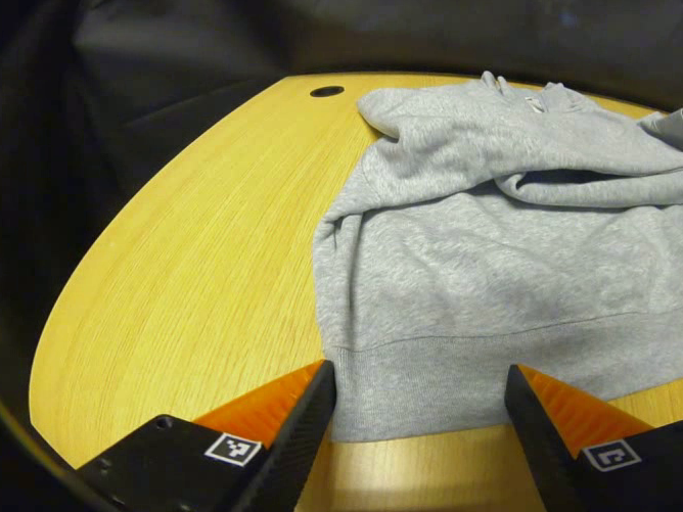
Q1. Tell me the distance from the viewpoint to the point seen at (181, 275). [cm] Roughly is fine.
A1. 22

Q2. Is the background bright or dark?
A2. Mostly dark

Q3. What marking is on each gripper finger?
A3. Each finger has a small square black-and-white marker on it.

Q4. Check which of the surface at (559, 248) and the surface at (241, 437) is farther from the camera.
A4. surface at (559, 248)

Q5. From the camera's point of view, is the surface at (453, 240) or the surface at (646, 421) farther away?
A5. surface at (453, 240)

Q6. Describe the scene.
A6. A grey sweatshirt-like garment lies partly folded on a light wooden table with a rounded edge. Two black and orange gripper fingers reach in from the bottom of the view. The area behind the table is covered in dark material.

